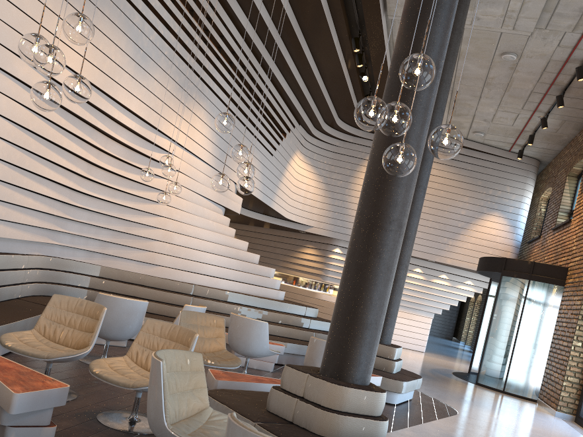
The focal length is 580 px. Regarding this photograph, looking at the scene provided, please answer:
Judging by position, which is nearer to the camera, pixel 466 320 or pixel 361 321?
pixel 361 321

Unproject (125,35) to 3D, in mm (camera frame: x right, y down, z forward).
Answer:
(-1869, -2045, 6806)

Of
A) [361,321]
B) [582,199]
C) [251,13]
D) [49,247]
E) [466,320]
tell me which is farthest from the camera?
[466,320]

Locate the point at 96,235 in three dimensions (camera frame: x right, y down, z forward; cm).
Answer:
(-270, 24, 806)

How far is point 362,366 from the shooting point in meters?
4.03

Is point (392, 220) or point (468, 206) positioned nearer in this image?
point (392, 220)

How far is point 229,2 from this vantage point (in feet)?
30.5

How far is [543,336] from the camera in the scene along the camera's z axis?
11.6 meters

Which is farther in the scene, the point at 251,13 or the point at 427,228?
the point at 427,228

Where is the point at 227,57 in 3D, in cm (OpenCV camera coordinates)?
(-106, -267, 1004)

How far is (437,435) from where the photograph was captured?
6.25 meters

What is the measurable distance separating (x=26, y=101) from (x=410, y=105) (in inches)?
139

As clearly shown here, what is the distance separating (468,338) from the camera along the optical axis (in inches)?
1064

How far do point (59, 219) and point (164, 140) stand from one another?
6.01 ft

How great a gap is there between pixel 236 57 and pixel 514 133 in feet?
26.3

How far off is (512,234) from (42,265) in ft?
42.9

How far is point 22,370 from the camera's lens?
3658 millimetres

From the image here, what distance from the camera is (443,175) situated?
54.5ft

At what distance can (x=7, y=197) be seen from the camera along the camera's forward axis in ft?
18.6

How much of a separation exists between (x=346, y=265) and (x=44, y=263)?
15.9 ft

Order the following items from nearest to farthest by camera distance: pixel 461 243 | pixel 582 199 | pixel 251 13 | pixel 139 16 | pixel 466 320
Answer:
pixel 139 16
pixel 251 13
pixel 582 199
pixel 461 243
pixel 466 320

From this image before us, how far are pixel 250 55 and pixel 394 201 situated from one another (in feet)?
24.7

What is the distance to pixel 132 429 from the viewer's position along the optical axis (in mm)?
4065
